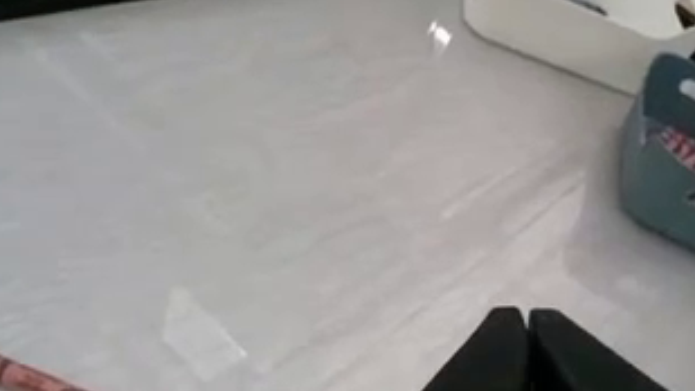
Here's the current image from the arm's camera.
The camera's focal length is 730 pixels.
Query: From the camera's point of view, which is nearer: point (246, 351) or point (190, 135)?
Result: Point (246, 351) is closer to the camera.
Query: What's the depth of point (338, 23) in this frame?
Result: Estimated at 536 mm.
Query: Of point (482, 250) and point (372, 68), is the latter farther from the camera? Return a boolean.
Result: true
Query: I'd like the distance from the camera to point (450, 335).
Result: Close to 358 mm.
Query: If I'm looking through this camera, how far away is point (522, 207)?
Result: Depth: 450 mm.
Query: Report the point-to-point distance between point (450, 335) and point (338, 23).
Result: That's roughly 269 mm.
Query: dist point (190, 135) to point (482, 250)?
Result: Around 171 mm.
Query: Could you tell me how far apart point (372, 68) and point (246, 351) really are?
Result: About 251 mm apart.
